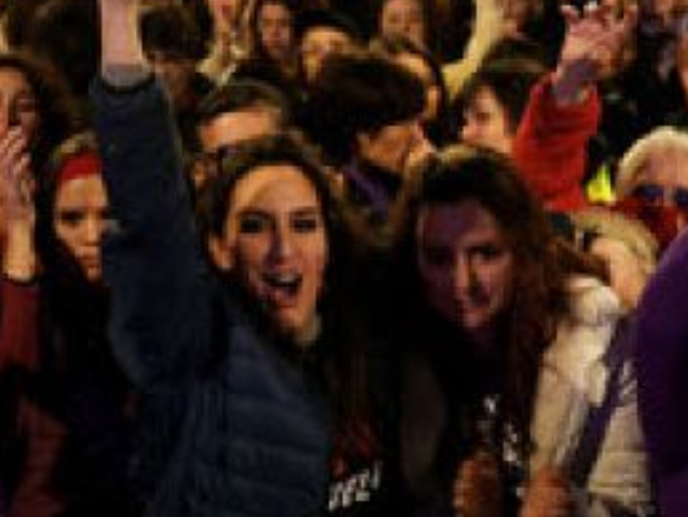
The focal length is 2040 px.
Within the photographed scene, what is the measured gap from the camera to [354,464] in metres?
3.85

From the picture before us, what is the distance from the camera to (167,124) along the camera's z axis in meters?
3.71

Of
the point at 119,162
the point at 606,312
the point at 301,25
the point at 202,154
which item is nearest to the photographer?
the point at 119,162

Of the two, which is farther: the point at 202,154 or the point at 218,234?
the point at 202,154

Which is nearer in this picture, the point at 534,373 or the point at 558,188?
the point at 534,373

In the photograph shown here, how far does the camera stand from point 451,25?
1121 cm

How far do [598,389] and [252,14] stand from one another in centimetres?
559

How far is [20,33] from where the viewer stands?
982 centimetres

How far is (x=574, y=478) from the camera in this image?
4179mm

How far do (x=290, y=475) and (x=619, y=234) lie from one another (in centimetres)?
167

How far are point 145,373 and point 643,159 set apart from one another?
2756 millimetres

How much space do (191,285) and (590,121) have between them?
131 inches

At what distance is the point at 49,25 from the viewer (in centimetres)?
889

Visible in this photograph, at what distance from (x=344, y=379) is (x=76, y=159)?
1380 millimetres

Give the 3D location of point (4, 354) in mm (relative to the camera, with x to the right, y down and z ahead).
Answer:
(-750, 214, 4485)

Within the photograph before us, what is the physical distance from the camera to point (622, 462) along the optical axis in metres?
4.16

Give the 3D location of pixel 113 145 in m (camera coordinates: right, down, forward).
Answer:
(-0.42, -0.20, 3.68)

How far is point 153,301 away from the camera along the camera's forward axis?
3689 millimetres

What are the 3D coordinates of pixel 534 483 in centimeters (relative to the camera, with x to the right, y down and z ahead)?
(35, 42, 391)

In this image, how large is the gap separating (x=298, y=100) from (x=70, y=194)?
244 cm

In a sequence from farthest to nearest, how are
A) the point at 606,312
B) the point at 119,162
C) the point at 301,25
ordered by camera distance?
1. the point at 301,25
2. the point at 606,312
3. the point at 119,162

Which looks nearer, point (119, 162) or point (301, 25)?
point (119, 162)

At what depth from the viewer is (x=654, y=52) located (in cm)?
968
